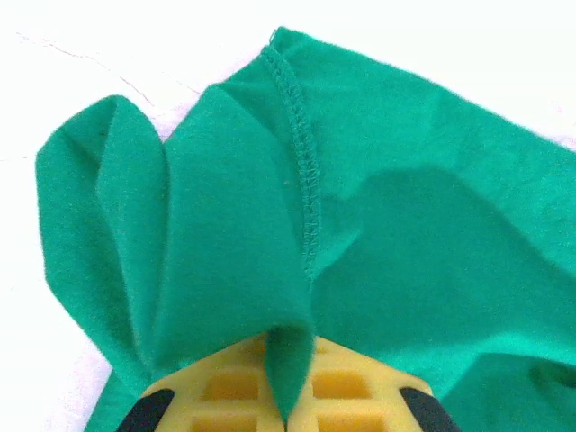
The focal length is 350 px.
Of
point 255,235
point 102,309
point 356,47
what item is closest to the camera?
point 255,235

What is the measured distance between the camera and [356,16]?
135mm

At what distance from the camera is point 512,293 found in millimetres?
142

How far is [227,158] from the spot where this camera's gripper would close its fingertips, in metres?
0.06

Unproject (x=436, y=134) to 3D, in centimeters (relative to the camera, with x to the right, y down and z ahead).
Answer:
(6.0, -3.3, 13.8)

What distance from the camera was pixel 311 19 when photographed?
0.13m

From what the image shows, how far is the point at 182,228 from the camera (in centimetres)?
9.7

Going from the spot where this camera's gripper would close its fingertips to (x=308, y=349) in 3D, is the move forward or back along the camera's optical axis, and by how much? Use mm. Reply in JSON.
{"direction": "back", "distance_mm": 20}

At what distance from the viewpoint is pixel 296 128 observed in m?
0.13

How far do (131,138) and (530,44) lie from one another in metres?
0.16

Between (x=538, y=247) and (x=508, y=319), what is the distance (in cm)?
3.3

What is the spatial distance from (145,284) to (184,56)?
0.276 feet

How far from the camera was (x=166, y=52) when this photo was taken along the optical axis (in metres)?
0.13

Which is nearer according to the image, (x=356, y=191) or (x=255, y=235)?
(x=255, y=235)

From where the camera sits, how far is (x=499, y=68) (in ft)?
0.46

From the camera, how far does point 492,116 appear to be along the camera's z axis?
138 millimetres

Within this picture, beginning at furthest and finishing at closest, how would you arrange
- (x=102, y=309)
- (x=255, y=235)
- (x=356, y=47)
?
(x=356, y=47), (x=102, y=309), (x=255, y=235)

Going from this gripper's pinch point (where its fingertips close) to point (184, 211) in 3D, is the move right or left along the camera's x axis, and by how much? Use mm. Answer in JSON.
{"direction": "left", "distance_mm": 28}

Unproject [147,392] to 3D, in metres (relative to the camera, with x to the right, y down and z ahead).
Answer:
(-0.024, 0.031, 0.062)

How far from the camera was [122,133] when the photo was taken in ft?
0.39

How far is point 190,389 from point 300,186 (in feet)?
0.27

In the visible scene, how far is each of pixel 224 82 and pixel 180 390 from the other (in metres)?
0.10

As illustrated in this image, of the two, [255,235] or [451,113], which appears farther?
[451,113]

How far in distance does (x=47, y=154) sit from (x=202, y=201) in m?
0.06

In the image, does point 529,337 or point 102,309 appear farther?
point 529,337

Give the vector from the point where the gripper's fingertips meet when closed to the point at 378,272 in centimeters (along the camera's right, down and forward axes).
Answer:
(3.7, -1.3, 4.7)

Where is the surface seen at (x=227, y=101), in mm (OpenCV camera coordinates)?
(-19, -40, 123)
